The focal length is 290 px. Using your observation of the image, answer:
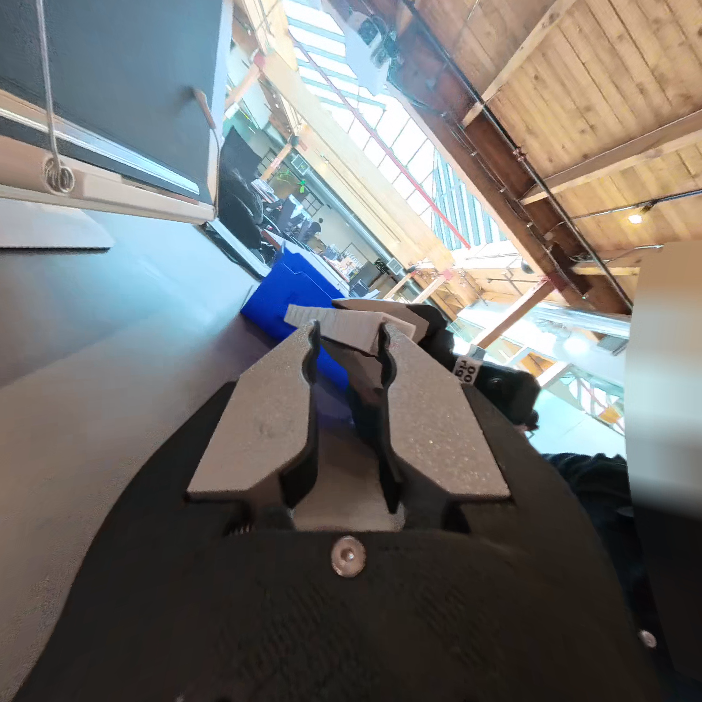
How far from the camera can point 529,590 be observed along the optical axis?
1.81 inches

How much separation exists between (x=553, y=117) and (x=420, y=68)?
1.709 meters

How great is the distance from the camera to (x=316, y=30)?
182.27 inches

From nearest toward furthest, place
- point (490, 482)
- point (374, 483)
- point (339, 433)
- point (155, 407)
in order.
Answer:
point (490, 482)
point (155, 407)
point (374, 483)
point (339, 433)

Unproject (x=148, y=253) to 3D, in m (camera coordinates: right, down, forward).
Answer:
(-0.231, -0.112, 0.336)

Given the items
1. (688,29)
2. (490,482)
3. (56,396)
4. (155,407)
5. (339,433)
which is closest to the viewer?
(490,482)

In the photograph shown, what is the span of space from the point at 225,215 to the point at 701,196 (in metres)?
3.885

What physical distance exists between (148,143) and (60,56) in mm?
73

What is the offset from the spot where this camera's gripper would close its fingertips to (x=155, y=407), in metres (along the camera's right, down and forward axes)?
(-0.123, 0.051, 0.033)

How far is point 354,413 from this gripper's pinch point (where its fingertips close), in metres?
0.273

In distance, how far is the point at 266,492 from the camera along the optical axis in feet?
0.214

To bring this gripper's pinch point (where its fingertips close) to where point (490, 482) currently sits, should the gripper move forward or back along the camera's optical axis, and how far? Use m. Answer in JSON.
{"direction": "back", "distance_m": 0.087}

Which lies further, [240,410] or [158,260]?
[158,260]

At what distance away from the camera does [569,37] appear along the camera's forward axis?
7.800ft

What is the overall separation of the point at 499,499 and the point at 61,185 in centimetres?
18.1

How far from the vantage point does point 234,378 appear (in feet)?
0.917

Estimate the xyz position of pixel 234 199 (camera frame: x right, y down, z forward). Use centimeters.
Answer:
(-71.6, -93.7, 181.6)

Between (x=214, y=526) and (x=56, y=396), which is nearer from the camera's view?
(x=214, y=526)

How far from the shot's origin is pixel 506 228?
13.649ft

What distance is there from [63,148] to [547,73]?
13.402 ft

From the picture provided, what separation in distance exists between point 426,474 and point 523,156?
4.048 metres

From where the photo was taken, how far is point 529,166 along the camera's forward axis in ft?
10.017

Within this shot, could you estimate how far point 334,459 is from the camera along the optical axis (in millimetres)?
310

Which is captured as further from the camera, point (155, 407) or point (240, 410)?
point (155, 407)

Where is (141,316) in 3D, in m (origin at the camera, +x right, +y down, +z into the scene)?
(-0.173, -0.029, 0.243)

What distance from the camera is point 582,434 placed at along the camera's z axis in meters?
3.999

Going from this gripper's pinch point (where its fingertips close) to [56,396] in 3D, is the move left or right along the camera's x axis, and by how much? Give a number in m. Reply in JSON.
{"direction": "left", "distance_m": 0.146}
